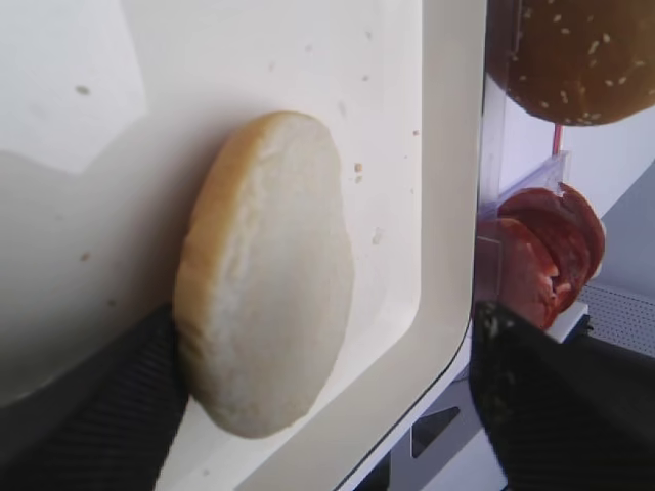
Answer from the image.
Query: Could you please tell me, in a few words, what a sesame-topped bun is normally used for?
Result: Making burgers or sandwiches
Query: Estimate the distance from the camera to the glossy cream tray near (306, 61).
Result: around 16.3 cm
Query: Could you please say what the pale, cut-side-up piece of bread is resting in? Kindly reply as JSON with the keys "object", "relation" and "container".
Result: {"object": "bread piece", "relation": "in", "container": "cream tray"}
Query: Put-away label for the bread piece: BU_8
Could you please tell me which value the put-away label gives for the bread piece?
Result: BU_8
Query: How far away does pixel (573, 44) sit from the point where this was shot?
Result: around 19.6 cm
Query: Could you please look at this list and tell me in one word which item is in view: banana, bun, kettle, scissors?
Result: Bun
